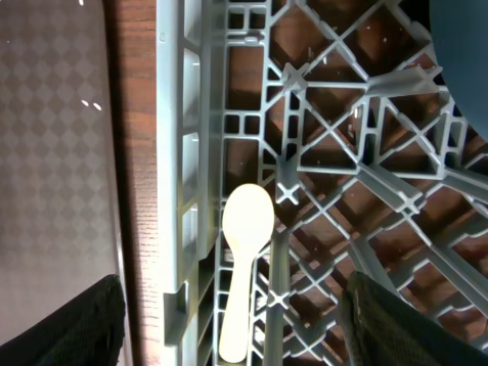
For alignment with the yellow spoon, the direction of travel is right.
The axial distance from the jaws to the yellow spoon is 0.11 m.
